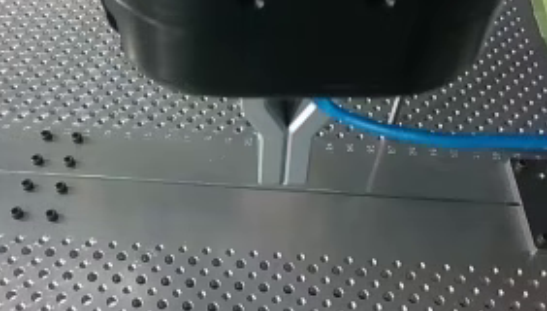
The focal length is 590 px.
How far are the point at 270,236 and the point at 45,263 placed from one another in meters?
0.190

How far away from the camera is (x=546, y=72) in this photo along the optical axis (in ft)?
2.182

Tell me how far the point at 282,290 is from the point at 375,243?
0.093m

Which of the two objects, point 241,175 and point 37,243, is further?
point 241,175

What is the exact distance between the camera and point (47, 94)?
0.602m

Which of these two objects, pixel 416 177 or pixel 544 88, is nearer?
pixel 416 177

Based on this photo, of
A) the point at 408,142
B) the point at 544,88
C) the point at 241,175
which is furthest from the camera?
the point at 544,88

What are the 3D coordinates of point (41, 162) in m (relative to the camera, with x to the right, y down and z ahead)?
(-0.218, 0.006, 0.545)

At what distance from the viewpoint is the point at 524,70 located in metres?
0.665

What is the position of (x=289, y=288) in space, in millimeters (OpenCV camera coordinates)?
(13, 108, 483)

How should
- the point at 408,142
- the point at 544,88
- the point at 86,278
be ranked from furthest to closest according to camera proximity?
the point at 544,88 > the point at 408,142 > the point at 86,278

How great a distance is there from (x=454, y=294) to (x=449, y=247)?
43 mm

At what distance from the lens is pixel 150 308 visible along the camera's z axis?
463 millimetres

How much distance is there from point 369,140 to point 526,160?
147mm

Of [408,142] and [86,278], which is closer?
[86,278]

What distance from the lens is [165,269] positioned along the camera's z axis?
485 millimetres

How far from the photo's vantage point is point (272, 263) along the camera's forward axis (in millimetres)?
495

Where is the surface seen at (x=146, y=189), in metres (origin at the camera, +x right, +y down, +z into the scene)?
(-0.116, 0.031, 0.534)

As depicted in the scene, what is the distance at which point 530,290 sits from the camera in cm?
49.7

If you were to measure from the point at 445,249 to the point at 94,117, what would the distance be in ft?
1.163

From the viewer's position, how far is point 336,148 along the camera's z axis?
1.899ft

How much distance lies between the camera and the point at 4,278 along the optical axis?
471 mm

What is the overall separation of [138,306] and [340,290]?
163 millimetres
